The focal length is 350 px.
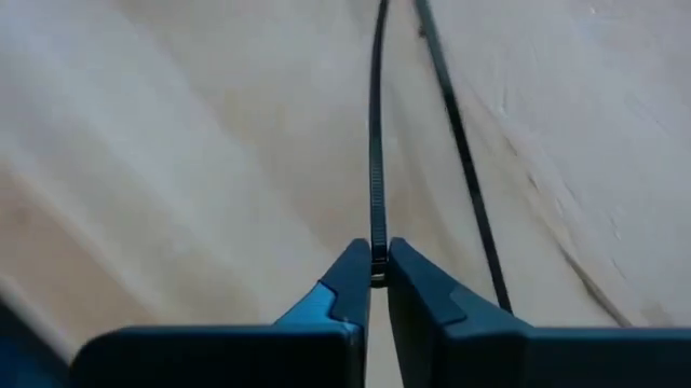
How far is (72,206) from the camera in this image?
0.155m

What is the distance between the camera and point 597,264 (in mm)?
146

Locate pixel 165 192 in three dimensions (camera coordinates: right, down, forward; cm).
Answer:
(-7.8, -0.1, 15.1)

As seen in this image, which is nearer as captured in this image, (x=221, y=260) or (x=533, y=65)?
(x=533, y=65)

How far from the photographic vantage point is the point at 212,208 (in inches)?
5.97

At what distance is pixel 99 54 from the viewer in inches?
5.58

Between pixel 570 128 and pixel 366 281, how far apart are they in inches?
4.48

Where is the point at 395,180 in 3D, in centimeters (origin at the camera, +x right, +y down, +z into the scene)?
(2.1, -0.6, 14.5)

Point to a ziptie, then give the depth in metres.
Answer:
[377, 141], 0.142 metres

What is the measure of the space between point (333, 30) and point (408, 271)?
0.328ft

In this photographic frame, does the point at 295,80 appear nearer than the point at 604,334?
No

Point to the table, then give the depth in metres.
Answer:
(163, 162), 0.149 metres

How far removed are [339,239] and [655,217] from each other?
0.426ft

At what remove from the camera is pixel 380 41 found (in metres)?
0.135

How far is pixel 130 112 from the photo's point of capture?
0.146m

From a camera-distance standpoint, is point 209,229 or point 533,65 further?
point 209,229

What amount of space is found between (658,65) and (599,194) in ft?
0.170

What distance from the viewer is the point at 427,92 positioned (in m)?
0.137

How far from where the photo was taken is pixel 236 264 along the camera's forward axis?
0.156 metres
